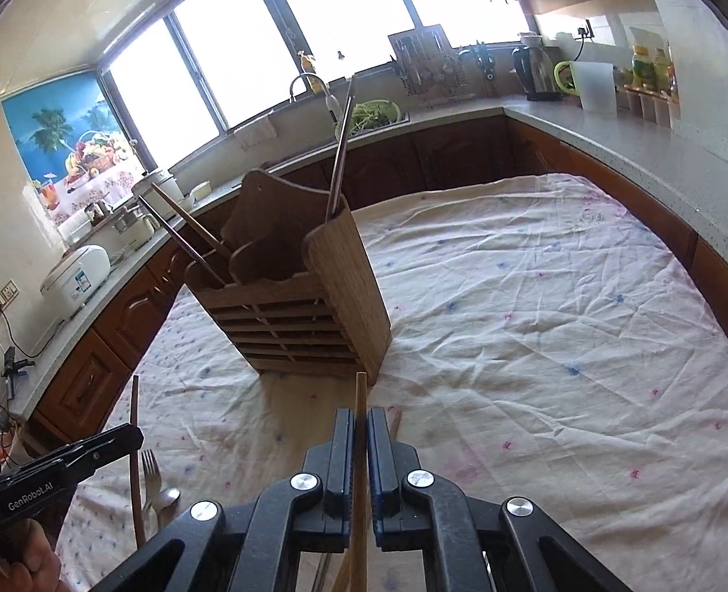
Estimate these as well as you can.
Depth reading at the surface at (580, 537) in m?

0.11

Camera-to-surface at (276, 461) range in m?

0.23

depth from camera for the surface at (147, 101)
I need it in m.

1.59

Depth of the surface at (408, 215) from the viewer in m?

0.47

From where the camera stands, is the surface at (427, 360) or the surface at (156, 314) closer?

surface at (427, 360)

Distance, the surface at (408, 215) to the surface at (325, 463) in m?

0.43

